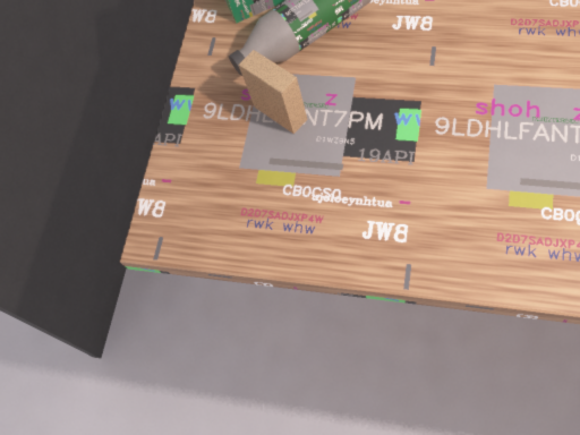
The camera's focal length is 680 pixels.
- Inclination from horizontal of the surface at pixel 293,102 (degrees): 90
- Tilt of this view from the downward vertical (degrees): 26
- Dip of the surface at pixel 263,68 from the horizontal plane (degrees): 0
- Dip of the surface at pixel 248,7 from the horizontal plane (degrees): 90
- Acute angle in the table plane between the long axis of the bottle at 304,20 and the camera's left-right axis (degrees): 36
